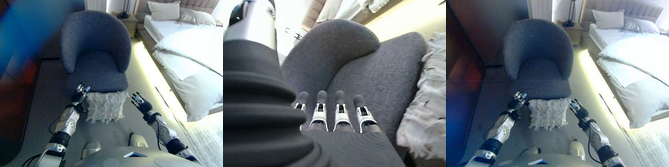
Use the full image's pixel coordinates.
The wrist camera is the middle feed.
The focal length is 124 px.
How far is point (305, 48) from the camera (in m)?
0.959
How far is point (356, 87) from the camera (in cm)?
63.8
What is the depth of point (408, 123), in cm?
39.5
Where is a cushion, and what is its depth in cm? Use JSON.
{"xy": [437, 109], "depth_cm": 37.2}
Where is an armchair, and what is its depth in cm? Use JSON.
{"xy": [368, 72], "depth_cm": 62.3}
